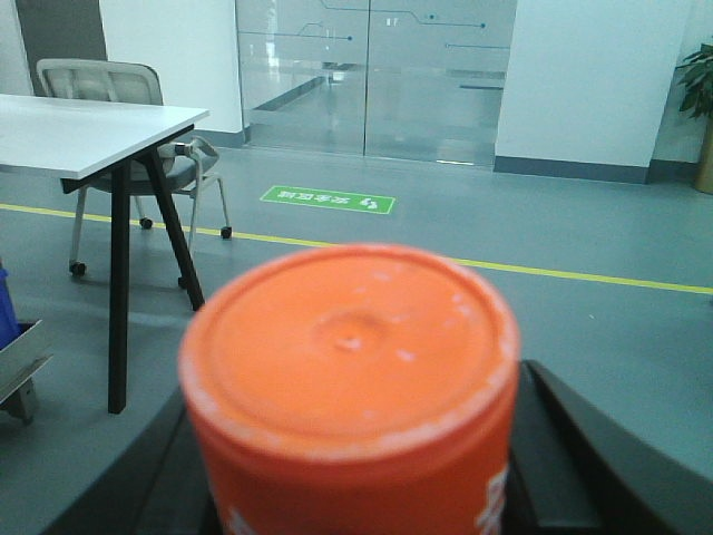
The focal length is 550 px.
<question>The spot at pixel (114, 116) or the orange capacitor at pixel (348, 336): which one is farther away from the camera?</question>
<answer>The spot at pixel (114, 116).</answer>
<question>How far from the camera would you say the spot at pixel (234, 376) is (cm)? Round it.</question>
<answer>7 cm.</answer>
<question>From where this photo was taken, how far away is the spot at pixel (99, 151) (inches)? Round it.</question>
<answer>53 in.</answer>
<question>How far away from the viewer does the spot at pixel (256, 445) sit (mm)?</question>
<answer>64 mm.</answer>
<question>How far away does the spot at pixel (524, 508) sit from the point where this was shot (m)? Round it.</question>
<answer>0.07 m.</answer>
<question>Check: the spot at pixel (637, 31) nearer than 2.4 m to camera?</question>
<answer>No.</answer>
